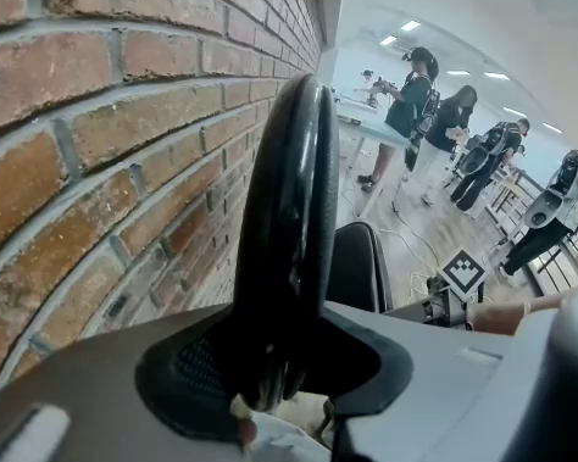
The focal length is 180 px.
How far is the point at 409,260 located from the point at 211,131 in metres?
1.71

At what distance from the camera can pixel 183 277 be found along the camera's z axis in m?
0.30

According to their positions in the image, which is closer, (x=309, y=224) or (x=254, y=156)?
(x=309, y=224)

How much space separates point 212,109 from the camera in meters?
0.23

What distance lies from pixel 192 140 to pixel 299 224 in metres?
0.23

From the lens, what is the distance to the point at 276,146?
2.82 inches

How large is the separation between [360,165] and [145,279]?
2.90 metres

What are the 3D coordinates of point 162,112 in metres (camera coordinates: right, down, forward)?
(-0.133, -0.124, 0.147)

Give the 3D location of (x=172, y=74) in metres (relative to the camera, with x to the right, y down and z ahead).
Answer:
(-0.122, -0.165, 0.134)

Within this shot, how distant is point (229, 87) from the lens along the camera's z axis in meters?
0.25

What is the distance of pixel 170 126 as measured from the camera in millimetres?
166

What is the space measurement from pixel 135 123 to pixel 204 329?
0.18 meters

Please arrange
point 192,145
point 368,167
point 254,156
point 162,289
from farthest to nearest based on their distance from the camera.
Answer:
point 368,167 → point 254,156 → point 162,289 → point 192,145

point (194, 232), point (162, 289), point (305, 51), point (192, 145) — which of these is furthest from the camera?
point (305, 51)

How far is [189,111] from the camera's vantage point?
0.611 ft

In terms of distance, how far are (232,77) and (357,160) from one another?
2.87 m

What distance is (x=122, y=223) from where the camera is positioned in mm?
146

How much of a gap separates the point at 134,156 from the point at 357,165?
9.369 feet

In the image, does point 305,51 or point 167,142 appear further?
point 305,51

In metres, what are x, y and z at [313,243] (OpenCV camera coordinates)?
(0.011, 0.005, 0.078)

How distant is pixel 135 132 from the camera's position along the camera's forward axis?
126mm

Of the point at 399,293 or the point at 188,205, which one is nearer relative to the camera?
the point at 188,205

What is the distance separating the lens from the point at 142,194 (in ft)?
0.53
